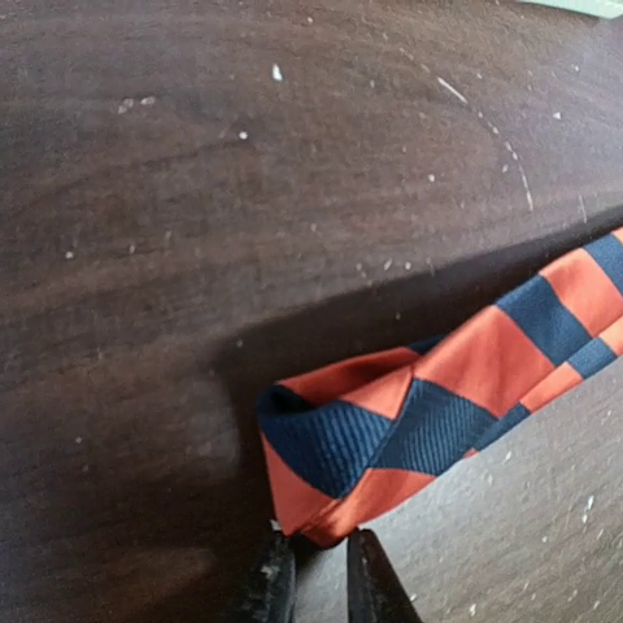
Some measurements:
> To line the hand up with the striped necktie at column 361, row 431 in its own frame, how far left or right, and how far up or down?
0.9cm right; 2.9cm up
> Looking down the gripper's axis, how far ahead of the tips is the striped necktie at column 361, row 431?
about 0.8cm
